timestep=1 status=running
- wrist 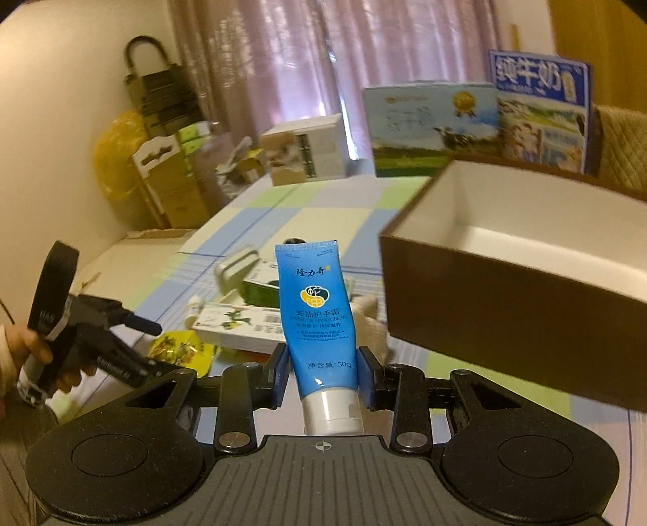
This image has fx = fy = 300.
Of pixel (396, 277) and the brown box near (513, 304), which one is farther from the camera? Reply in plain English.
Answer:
Pixel (396, 277) is the more distant one.
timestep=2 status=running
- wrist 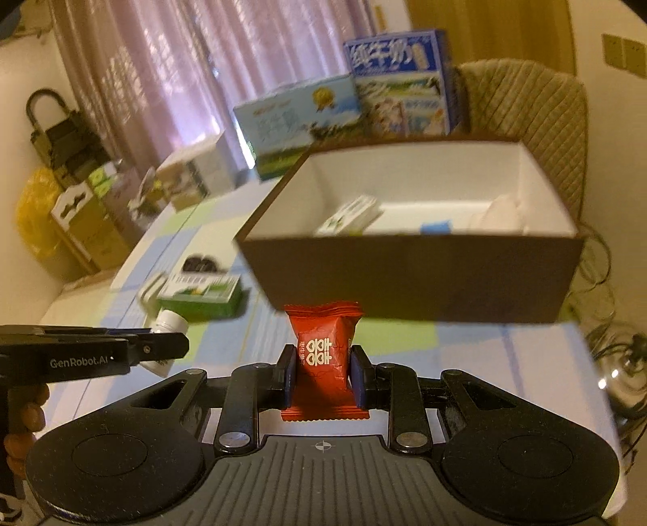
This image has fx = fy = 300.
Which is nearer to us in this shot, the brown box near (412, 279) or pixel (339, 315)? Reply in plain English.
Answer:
Pixel (339, 315) sits closer.
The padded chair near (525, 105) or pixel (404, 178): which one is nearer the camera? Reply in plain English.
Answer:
Pixel (404, 178).
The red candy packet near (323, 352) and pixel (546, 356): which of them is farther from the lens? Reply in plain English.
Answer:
pixel (546, 356)
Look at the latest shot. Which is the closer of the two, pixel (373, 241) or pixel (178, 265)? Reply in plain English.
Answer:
It looks like pixel (373, 241) is nearer.
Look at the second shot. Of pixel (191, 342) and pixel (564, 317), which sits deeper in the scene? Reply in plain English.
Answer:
It's pixel (191, 342).
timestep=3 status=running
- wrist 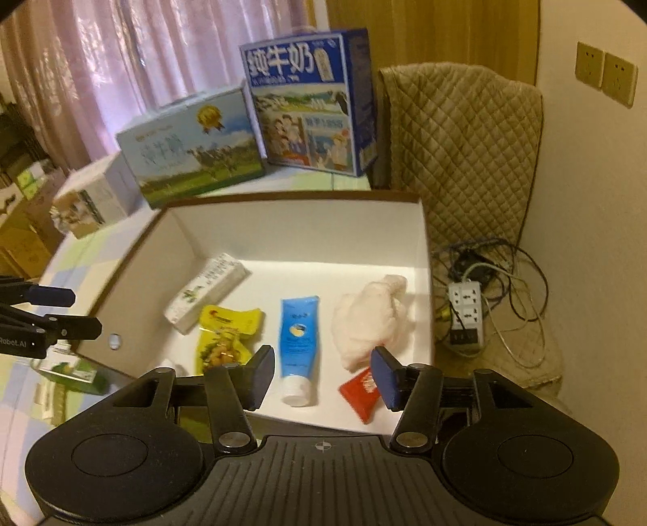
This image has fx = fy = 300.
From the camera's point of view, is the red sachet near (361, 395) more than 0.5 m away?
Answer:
no
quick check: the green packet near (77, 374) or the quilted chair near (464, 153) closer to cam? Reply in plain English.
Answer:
The green packet, it seems.
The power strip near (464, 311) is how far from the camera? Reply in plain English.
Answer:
The power strip near (464, 311) sits about 0.60 m away.
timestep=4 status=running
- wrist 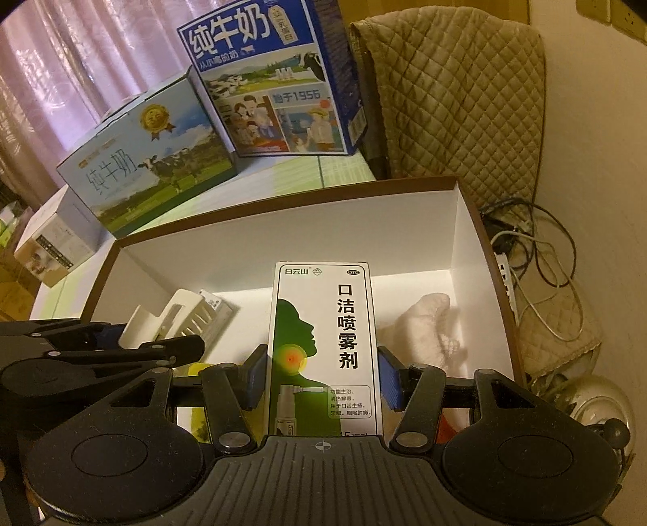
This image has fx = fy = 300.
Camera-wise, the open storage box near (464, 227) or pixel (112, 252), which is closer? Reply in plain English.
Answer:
The closer one is the open storage box near (464, 227).
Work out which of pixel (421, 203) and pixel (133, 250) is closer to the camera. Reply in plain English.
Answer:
Pixel (421, 203) is the nearer one.
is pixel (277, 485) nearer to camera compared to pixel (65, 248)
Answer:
yes
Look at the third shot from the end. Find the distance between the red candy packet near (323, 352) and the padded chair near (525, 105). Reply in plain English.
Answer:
Looks like 0.83 m.
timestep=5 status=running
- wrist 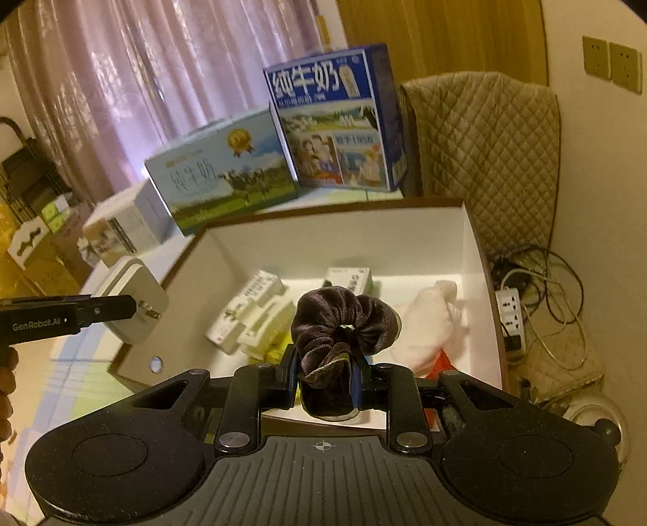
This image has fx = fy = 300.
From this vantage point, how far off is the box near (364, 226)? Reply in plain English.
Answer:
The camera is 0.35 m from the box near (364, 226).
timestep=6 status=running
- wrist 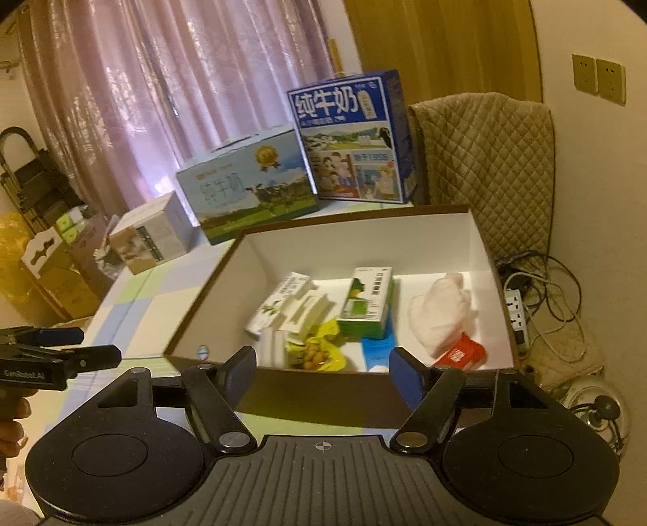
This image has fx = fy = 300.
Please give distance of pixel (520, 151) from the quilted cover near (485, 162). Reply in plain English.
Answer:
Around 0.12 m.
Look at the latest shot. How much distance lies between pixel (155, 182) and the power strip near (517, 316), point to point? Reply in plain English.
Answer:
It comes to 1.86 m.
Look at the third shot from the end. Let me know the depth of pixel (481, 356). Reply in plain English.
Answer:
That's 0.19 m.
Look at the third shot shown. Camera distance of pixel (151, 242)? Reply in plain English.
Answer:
Depth: 0.36 m.
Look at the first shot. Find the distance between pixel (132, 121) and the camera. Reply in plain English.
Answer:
The camera is 1.26 m from pixel (132, 121).
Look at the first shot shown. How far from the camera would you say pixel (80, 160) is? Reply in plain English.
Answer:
I'd say 1.17 m.
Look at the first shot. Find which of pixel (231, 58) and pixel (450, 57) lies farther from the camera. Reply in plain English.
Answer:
Farther: pixel (231, 58)
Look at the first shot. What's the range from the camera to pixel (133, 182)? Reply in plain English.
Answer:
Around 1.33 m.
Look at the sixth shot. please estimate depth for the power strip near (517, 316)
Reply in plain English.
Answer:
I'd estimate 0.60 m.
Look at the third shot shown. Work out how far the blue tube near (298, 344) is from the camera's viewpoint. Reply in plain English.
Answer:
It's about 0.33 m away.
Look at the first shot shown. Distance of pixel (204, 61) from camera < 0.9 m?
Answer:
no
